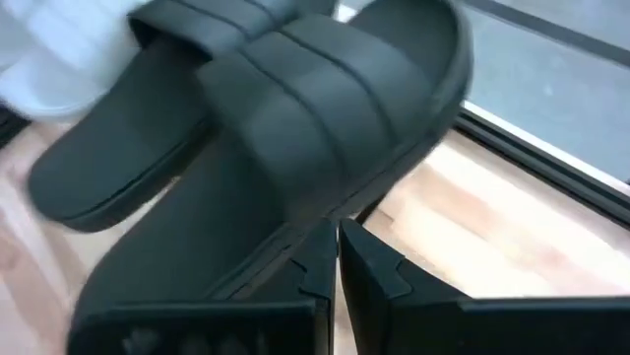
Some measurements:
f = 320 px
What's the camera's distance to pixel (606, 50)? 128.4 centimeters
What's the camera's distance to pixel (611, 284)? 29.0 centimeters
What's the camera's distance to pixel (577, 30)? 134.0 centimeters
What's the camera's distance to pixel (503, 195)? 34.2 centimeters
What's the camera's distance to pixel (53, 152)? 22.4 centimeters
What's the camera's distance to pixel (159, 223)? 19.2 centimeters
